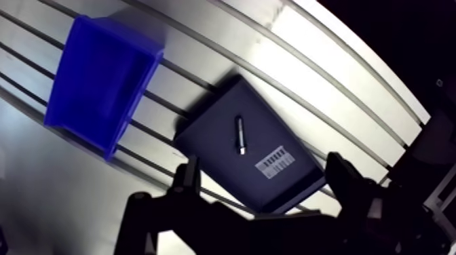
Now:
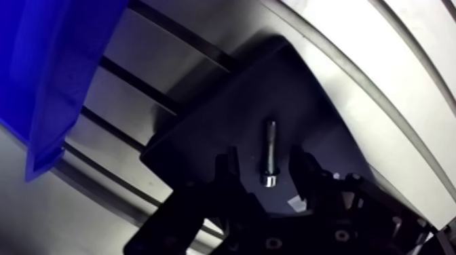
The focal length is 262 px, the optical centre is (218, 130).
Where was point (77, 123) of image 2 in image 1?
[126, 129]
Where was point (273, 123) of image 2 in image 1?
[240, 119]
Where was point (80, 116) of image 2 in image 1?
[129, 125]
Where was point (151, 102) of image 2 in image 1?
[174, 114]
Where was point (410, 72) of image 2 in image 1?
[316, 84]
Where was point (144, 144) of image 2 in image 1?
[171, 138]
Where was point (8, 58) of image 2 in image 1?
[75, 91]
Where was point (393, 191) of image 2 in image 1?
[324, 156]
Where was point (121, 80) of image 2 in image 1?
[156, 102]
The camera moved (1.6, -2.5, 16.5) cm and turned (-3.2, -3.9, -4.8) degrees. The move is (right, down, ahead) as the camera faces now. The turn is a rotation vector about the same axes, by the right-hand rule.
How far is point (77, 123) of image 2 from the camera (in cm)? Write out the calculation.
Match in image 1: (126, 129)
Lens distortion: too large to triangulate
Depth by eye ≈ 20.6 cm
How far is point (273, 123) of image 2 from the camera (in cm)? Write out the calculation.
Match in image 1: (240, 119)
Lens distortion: small
With the camera's turn undone = (240, 119) rotated by (3.2, 3.9, 4.8) degrees = (260, 107)
Shift in y = 107 − 123 = -16 px
Pixels from centre = 107 − 130 = -23 px
Depth = (focal length × move down − pixels from centre × move ahead) ÷ shift = (262 × (-2.5) − (-23) × 16.5) ÷ (-16) = (-655 − (-379.5)) ÷ (-16) = -275.5 ÷ (-16) = 17.2 cm
